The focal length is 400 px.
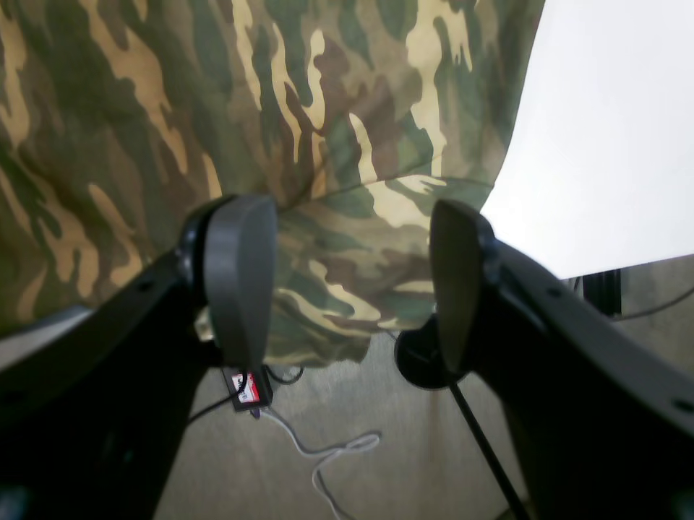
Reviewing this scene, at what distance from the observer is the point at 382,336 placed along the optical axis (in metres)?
1.014

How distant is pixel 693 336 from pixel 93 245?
1.394 m

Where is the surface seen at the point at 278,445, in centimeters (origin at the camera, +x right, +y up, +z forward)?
(-18.5, -50.4, 107.4)

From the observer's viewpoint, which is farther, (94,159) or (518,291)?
(94,159)

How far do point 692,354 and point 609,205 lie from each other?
1195mm

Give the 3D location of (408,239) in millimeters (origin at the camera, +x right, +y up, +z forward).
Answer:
(36, 12, 230)

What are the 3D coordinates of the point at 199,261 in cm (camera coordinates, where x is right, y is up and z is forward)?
(-3.1, 0.0, 8.4)

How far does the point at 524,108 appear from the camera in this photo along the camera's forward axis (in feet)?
0.722

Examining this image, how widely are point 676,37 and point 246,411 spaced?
1.072 m

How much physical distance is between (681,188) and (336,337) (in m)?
0.230

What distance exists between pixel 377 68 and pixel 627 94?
14.3 centimetres

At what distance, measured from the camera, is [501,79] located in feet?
0.696

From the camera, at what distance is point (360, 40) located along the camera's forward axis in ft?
0.660

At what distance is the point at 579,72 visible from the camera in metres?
0.217

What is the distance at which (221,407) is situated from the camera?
103.1 cm

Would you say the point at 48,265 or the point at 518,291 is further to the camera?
the point at 48,265

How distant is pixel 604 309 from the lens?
98.4 centimetres

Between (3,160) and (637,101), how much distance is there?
35.1 cm

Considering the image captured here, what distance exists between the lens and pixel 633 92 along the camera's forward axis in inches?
8.75

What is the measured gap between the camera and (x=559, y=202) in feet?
0.772

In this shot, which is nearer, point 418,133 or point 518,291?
point 518,291
